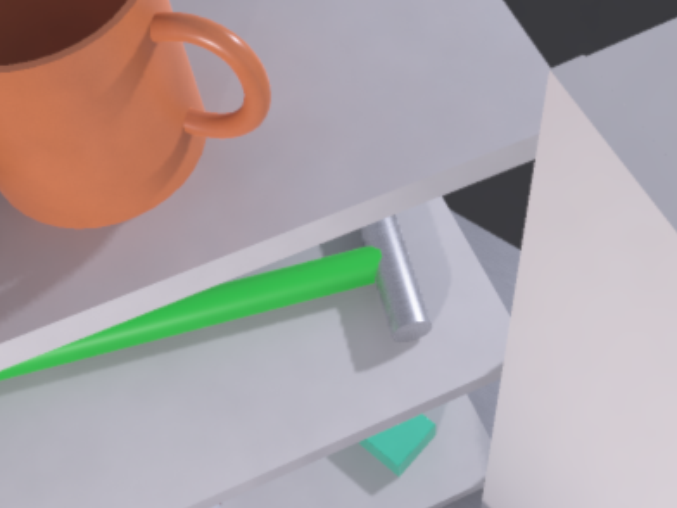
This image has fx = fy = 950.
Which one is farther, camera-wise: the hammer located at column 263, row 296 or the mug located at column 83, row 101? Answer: the hammer
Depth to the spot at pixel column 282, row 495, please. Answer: 822 millimetres
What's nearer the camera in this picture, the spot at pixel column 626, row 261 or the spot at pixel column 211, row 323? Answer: the spot at pixel column 626, row 261
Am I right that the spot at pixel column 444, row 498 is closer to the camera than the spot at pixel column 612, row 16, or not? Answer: yes
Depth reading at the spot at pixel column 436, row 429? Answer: 838 millimetres
